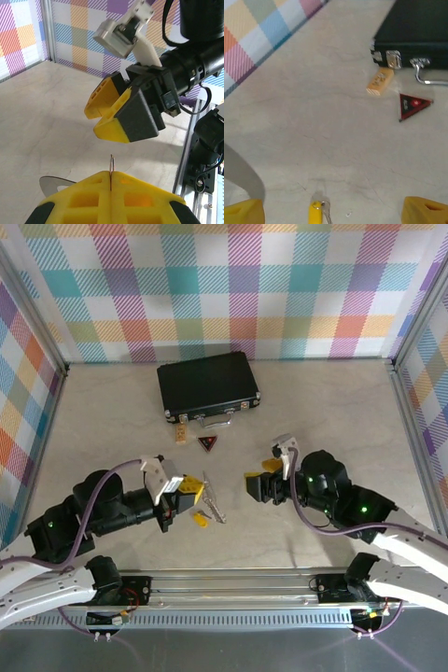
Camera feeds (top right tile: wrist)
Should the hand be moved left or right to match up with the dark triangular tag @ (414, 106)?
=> Right
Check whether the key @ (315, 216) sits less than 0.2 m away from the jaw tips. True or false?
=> False
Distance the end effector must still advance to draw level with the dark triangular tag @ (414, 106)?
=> 298 mm
